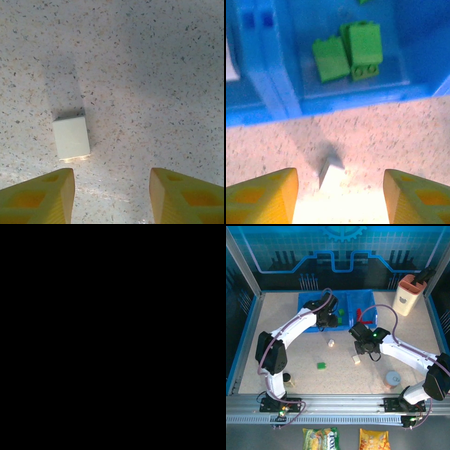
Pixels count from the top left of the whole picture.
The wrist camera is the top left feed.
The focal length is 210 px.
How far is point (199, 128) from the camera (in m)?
0.22
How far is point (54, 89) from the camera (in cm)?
21.1
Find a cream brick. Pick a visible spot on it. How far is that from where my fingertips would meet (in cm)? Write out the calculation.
Where the fingertips would meet: at (112, 178), depth ≈ 9.3 cm
Cream brick: at (71, 138), depth ≈ 19.9 cm
Forward = object depth - fingertip depth = 19.9 - 9.3 = 10.6 cm
Right of the fingertips ≈ -3.7 cm
Down from the fingertips ≈ 0.1 cm
Distance = sqrt(forward^2 + right^2 + down^2) = sqrt(10.6^2 + (-3.7)^2 + 0.1^2) = 11.2 cm
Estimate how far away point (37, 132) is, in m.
0.21
